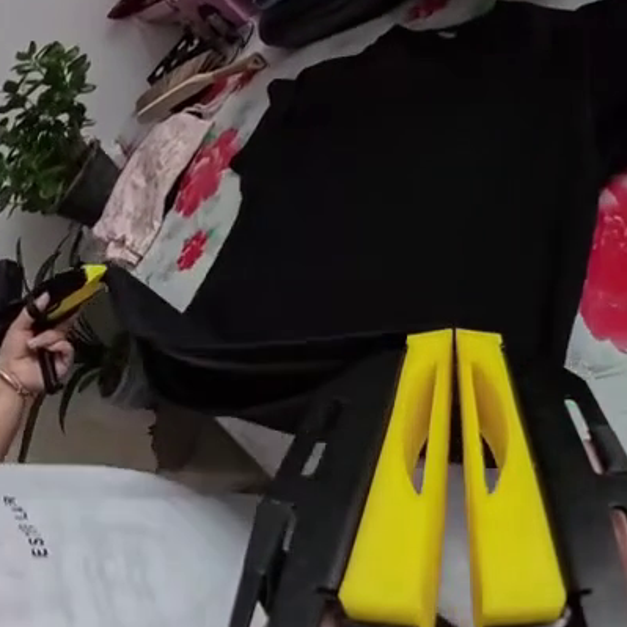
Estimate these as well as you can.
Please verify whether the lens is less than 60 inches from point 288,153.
Yes.

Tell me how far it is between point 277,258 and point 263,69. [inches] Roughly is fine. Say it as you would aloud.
Twenty-three inches.

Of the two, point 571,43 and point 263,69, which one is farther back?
Point 263,69.

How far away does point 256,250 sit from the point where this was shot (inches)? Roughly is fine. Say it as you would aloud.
Twenty-three inches.

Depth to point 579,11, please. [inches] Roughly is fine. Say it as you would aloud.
Fifteen inches.

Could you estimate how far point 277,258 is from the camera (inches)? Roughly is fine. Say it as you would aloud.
Twenty-two inches.

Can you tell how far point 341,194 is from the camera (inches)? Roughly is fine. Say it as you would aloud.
Twenty inches.

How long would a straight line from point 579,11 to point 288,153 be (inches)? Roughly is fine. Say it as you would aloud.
Seventeen inches.

